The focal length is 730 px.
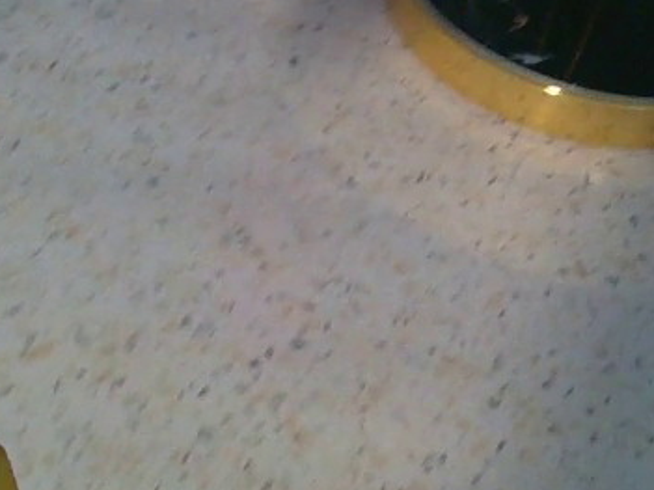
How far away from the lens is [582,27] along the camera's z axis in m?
0.246

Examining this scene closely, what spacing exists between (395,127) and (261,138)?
4.5 cm

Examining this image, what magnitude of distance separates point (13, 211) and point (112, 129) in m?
0.040

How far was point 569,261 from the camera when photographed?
0.699ft

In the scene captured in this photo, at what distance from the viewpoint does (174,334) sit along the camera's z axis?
19.4cm

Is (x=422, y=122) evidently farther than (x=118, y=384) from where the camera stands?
Yes

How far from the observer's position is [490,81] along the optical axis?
9.40 inches

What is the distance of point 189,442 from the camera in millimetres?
177

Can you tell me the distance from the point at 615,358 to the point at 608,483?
35 millimetres

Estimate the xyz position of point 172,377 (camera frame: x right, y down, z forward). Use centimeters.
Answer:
(-3.9, 3.3, 18.7)

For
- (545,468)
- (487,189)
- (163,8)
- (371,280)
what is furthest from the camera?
(163,8)

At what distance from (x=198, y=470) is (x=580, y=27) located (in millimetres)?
190

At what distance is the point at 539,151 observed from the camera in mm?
237

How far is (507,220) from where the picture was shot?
221 mm

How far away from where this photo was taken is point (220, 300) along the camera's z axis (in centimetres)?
20.0

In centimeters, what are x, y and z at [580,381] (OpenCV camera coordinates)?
(6.8, 3.6, 19.1)

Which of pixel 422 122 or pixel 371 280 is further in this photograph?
pixel 422 122

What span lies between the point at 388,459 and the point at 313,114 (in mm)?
117

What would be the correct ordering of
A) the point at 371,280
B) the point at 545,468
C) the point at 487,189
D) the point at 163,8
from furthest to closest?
the point at 163,8 → the point at 487,189 → the point at 371,280 → the point at 545,468

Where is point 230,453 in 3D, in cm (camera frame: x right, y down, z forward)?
(-2.3, 5.0, 17.6)

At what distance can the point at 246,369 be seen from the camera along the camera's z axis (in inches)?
7.42

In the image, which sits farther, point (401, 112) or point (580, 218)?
point (401, 112)

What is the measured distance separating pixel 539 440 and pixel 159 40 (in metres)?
0.183
